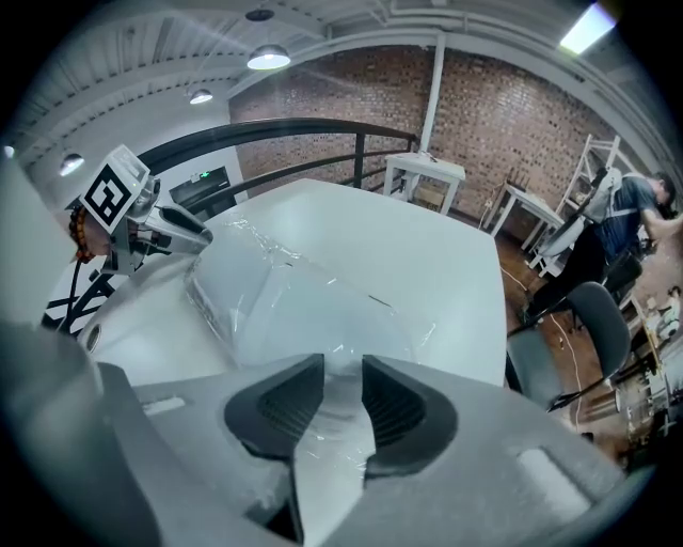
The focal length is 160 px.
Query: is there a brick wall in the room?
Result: yes, there's a brick wall at the back.
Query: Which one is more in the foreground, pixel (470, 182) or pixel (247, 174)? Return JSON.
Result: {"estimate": "pixel (470, 182)"}
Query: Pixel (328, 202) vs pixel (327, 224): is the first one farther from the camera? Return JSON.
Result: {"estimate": true}
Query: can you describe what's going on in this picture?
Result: a gripper holds some clear plastic over a white table, with another gripper carrying a black and white marker on the left and a person by a brick wall in the background.
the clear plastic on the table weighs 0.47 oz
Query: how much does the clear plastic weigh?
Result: 0.47 oz
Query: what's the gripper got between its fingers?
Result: clear plastic, like a bag or sheet
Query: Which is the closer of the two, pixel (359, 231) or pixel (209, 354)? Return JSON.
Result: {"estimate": "pixel (209, 354)"}
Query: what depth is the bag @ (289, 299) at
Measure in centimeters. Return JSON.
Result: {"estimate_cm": 15.3}
